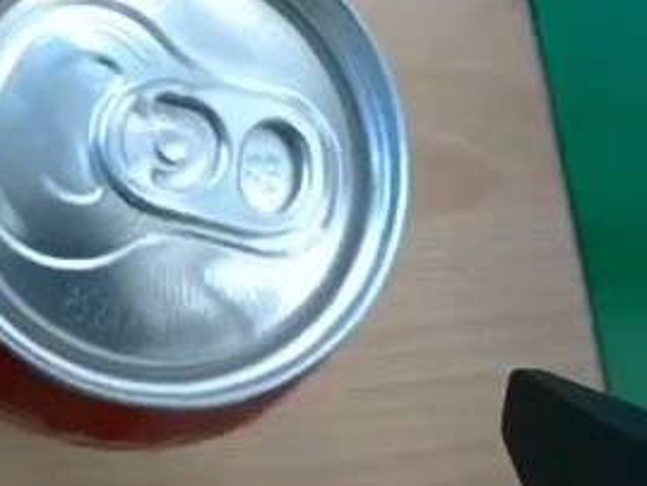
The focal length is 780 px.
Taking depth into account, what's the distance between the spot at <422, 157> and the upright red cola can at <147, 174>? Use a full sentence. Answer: The distance from the spot at <422, 157> to the upright red cola can at <147, 174> is 18.2 cm.
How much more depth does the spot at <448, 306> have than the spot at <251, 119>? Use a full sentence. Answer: The difference in camera distance, the spot at <448, 306> minus the spot at <251, 119>, is 16.7 cm.
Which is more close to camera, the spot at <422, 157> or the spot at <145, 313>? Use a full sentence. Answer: Weighing the spot at <422, 157> against the spot at <145, 313> for camera distance, the nearer is the spot at <145, 313>.
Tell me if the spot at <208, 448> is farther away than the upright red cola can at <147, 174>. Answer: Yes.
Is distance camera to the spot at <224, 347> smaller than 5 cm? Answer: No.
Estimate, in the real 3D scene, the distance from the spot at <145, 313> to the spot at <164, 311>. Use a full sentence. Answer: From the spot at <145, 313> to the spot at <164, 311> it is 0.2 cm.
